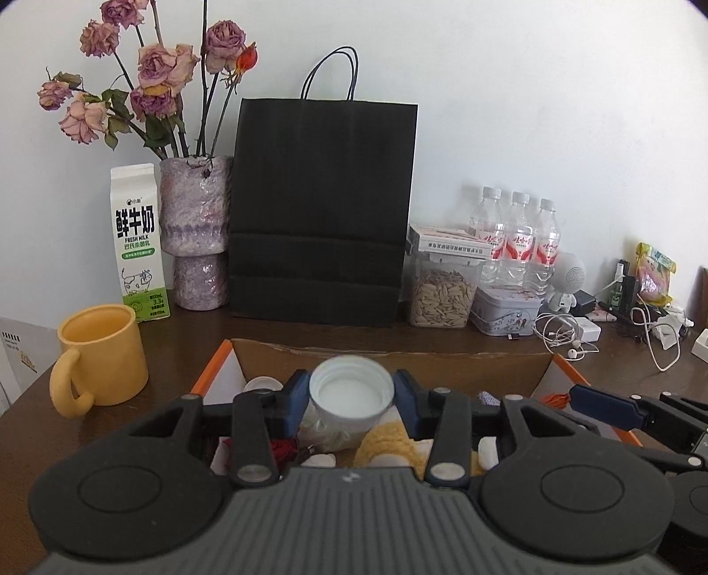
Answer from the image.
(1) Tell me how far into the scene the dark wooden table at [598, 367] sits, measured from the camera. No need to be exact. Answer in a sentence.
Solution: It's 40 cm away.
(2) depth from camera for point [341, 92]
No need to be exact. Tell me briefly.
Solution: Close to 47 cm.
(3) Give me the depth of point [481, 420]. No need to be exact. Answer in a sentence.
Solution: I'd estimate 9 cm.
